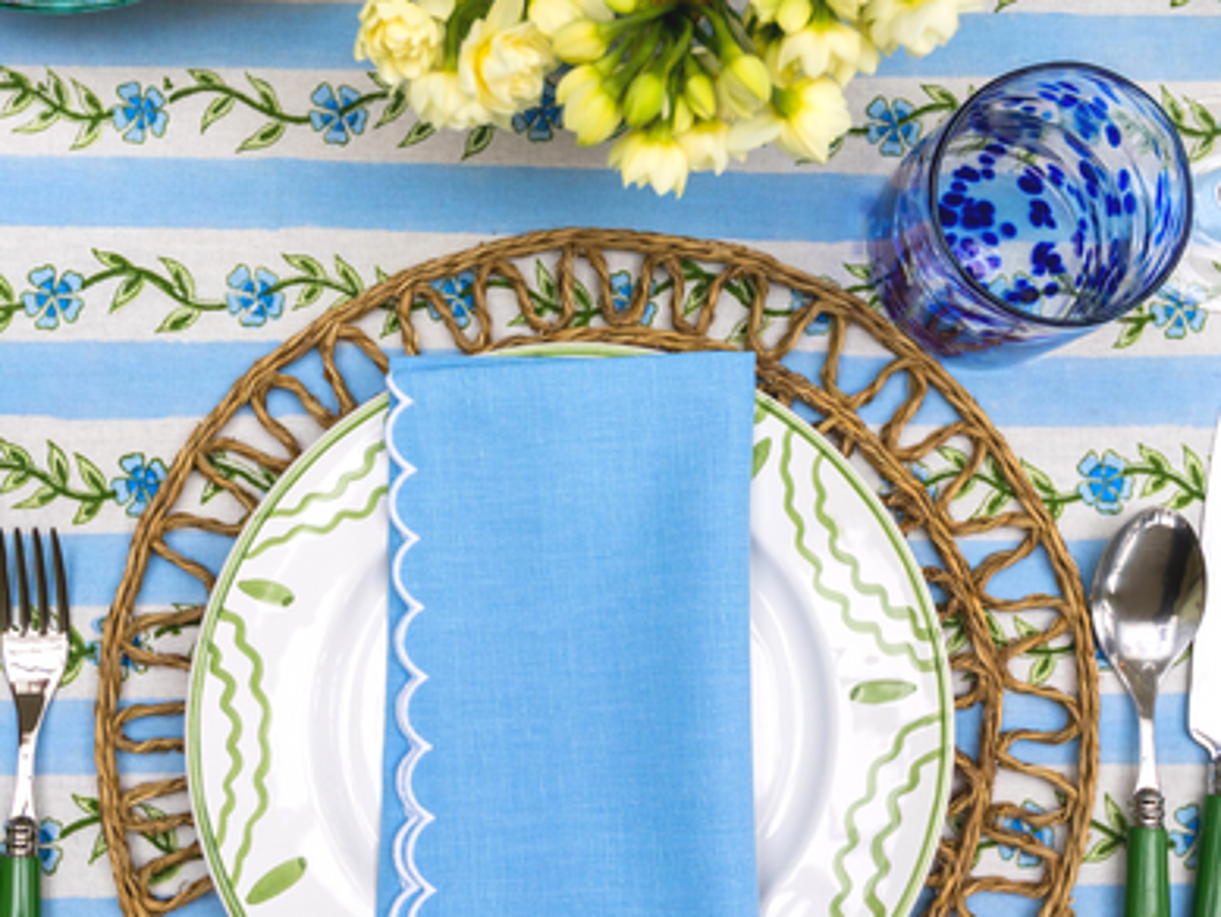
**The point at (673,73) or the silver spoon located at (1140,661), which one's closer?**
The point at (673,73).

**Determine whether the silver fork located at (17,874) is positioned at a distance of less than 18 in from the camera. Yes or no?**
No.

**what depth is the blue linen napkin located at (569,761) at**
21.3 in.

**Estimate depth: the patterned plate with green leaves located at (805,723).**
22.7 in.

**What's the range from the camera to the point at (830,642)?**
22.5 in.

**What's the range from the camera to the point at (123,469)?**
23.4 in.

**How far does the camera sit from the point at (695,855)?**
21.0 in.

